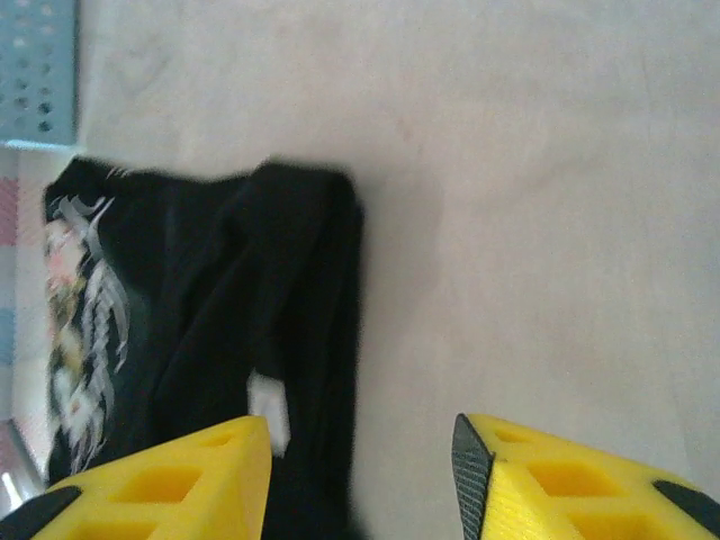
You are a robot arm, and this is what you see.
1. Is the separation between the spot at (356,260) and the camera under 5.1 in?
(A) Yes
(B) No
B
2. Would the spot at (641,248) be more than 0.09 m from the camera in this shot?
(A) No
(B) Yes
B
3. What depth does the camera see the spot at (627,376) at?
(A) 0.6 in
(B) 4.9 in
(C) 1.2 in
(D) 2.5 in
B
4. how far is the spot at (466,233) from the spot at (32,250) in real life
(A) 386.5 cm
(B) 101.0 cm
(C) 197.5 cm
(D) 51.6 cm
D
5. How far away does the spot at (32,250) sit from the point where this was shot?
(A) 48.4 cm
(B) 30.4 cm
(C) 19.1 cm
A
